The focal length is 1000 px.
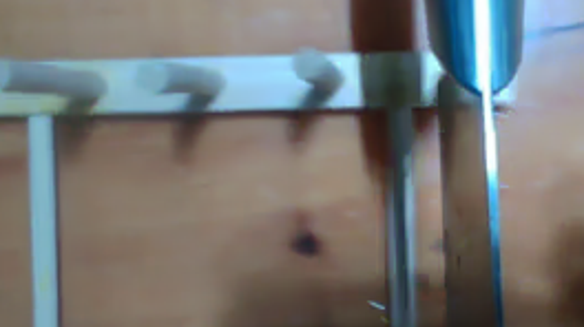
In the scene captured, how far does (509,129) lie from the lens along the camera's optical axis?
36.5 cm

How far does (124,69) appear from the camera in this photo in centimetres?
37.4

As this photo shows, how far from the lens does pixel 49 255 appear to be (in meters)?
0.38

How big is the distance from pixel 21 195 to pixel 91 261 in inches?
1.45

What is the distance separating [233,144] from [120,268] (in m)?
0.06

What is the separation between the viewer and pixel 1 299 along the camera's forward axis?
0.39 m

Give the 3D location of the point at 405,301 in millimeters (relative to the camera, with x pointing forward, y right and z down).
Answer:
(370, 42, 51)

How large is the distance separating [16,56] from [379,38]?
137mm

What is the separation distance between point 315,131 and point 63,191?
0.10 m

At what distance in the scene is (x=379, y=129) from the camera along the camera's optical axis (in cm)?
36.9

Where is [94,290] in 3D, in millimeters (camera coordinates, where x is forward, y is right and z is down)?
(382, -75, 48)

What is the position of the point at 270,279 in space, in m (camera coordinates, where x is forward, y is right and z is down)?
(0.375, -0.008, 0.044)

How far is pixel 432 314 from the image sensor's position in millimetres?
369

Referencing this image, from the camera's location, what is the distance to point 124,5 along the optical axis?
1.235 feet

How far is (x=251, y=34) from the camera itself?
0.37 meters

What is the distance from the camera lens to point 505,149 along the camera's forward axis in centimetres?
36.5

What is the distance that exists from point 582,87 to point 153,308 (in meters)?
0.18

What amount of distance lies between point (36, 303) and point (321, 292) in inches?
4.29
